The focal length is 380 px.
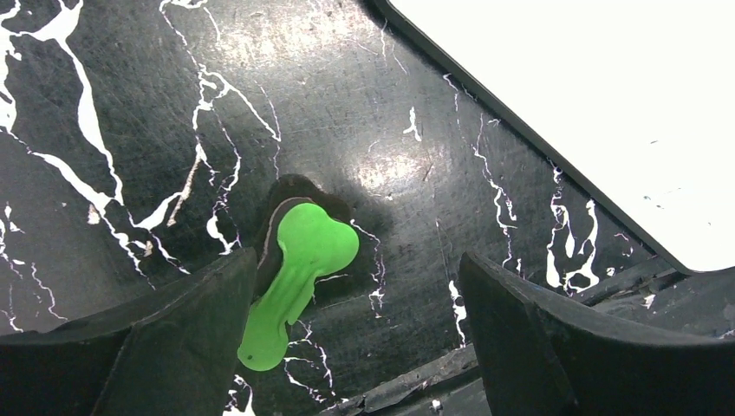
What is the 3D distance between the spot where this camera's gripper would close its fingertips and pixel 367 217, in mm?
36

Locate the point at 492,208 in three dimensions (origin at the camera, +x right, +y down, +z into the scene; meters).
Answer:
(0.071, -0.002, 0.202)

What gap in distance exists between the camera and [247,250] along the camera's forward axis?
141 millimetres

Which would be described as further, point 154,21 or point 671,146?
point 671,146

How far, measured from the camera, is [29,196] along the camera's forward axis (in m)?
0.140

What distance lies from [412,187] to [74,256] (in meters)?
0.148

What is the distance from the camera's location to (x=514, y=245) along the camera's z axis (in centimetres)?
21.2

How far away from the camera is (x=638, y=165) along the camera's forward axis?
0.643ft

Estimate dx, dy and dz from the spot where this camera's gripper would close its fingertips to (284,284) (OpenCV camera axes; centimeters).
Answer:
(-2.9, 1.2, 0.3)

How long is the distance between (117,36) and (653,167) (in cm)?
26.3

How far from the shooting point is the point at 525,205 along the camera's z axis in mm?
208

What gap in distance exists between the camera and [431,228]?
0.637 ft

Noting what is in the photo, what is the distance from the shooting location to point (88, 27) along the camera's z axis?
0.436ft

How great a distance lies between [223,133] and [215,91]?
1.7cm

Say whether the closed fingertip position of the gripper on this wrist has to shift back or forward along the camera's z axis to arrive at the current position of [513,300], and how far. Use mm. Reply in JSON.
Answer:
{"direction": "back", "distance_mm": 54}

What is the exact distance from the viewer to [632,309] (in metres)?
0.260

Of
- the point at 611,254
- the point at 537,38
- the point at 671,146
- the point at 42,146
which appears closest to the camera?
the point at 42,146

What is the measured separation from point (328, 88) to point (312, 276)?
8.1cm

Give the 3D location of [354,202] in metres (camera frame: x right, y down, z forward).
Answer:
(-0.003, -0.004, 0.178)

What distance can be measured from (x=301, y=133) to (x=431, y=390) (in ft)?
0.550

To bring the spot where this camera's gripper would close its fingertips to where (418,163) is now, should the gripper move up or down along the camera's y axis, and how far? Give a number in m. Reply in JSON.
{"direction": "up", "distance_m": 0.041}

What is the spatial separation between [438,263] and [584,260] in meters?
0.103

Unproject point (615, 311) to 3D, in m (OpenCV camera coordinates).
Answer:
(0.175, 0.069, 0.255)

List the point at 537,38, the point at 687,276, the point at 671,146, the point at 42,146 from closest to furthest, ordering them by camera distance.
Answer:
1. the point at 42,146
2. the point at 537,38
3. the point at 671,146
4. the point at 687,276

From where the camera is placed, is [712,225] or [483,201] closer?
[483,201]

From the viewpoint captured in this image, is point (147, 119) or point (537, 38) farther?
point (537, 38)

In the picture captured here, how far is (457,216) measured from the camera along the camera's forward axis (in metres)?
0.197
